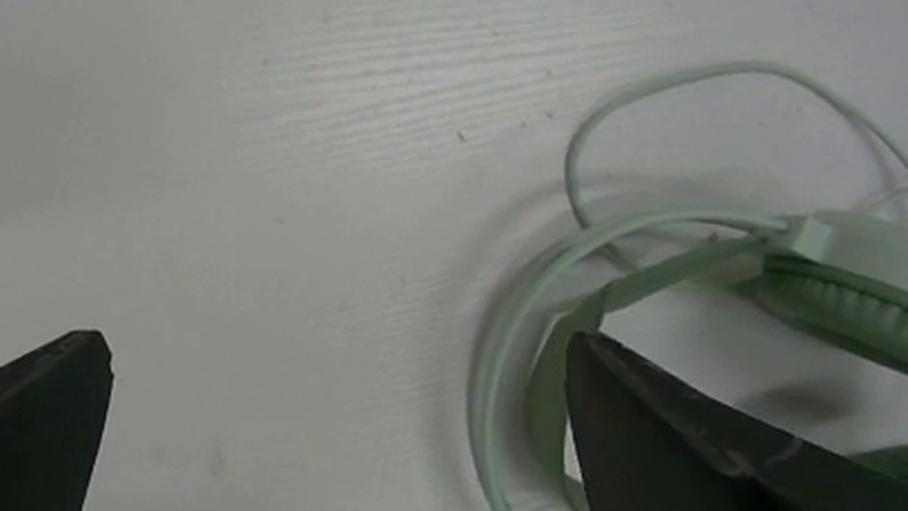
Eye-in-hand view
Which way should the end effector shift to line up with the headphones near (898, 296), left or right? Reply in plain English.
Answer:
Relative to my fingers, the headphones near (898, 296) is on my right.
How far must you still advance to be level with the headphones near (898, 296)? Reply in plain English.
Answer:
In the gripper's forward direction, the gap from the tips to the headphones near (898, 296) measures 114mm.
